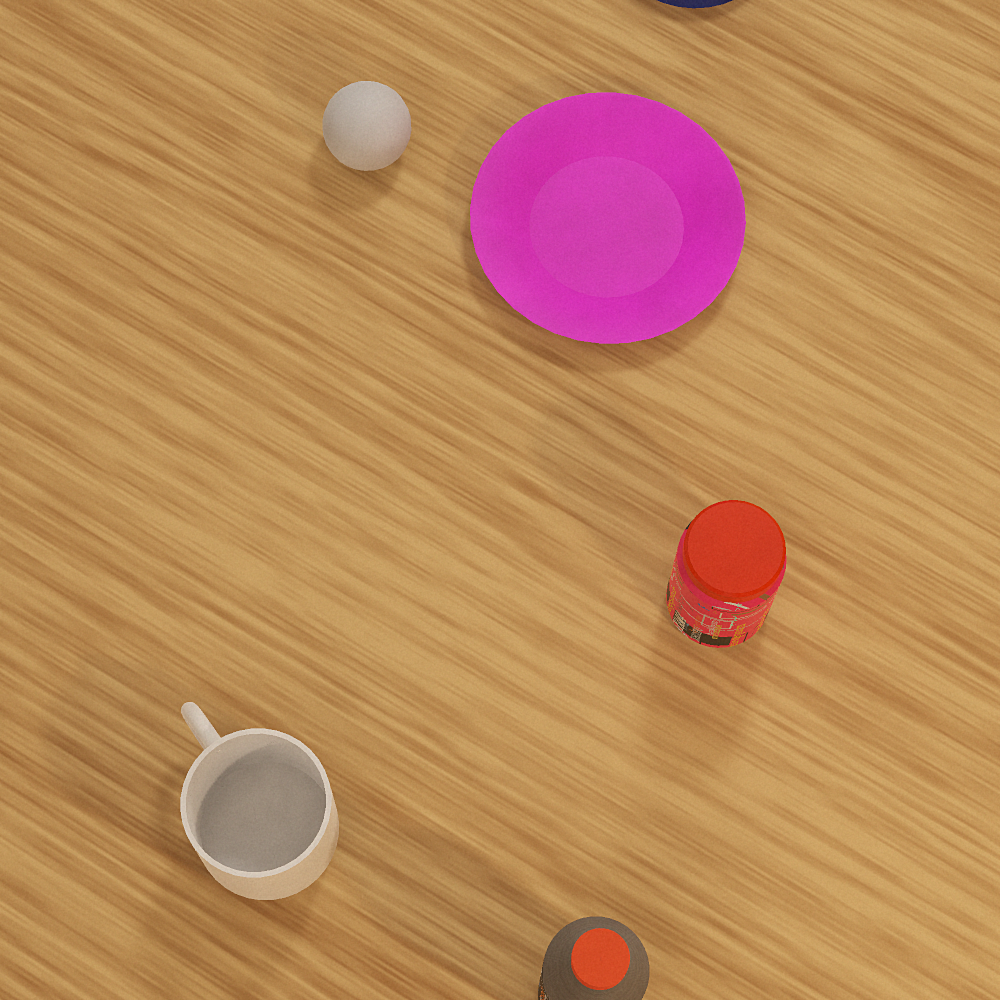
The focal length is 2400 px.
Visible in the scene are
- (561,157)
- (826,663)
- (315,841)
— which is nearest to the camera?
(315,841)

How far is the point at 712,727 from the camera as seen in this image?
4.722ft

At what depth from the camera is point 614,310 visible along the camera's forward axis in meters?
1.51

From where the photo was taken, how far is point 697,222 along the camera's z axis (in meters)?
1.53

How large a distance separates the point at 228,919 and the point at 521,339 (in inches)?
15.87

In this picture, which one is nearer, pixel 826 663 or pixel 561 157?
pixel 826 663

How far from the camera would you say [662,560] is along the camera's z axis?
147.2 centimetres

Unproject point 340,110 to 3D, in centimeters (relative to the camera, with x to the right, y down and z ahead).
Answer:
(-10.0, -24.4, 150.9)

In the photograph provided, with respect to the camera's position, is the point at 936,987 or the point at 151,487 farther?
the point at 151,487

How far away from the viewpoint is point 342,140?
151.1cm

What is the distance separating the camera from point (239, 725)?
1437mm

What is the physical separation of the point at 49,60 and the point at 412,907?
60.5 centimetres

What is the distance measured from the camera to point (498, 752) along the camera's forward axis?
1.43 metres

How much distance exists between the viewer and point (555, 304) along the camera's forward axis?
1.51 m

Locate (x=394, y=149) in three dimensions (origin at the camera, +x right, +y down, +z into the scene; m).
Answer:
(-0.067, -0.221, 1.518)

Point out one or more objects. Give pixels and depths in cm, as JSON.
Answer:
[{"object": "ball", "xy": [366, 125], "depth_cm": 150.4}, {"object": "plate", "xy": [607, 218], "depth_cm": 154.0}]

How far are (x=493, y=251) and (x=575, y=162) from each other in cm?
8.7

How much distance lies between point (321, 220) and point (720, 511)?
1.147ft
